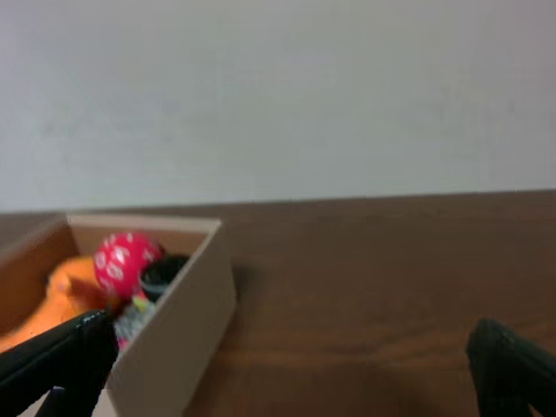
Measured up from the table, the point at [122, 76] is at 8 in.
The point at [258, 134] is 5 in above the table.
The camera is 10 in above the table.
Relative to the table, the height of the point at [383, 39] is 10 in.
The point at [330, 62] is 9 in above the table.
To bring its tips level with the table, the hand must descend 8 in.
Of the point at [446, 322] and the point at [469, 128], the point at [446, 322] is lower.
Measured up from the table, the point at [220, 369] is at 0 in.
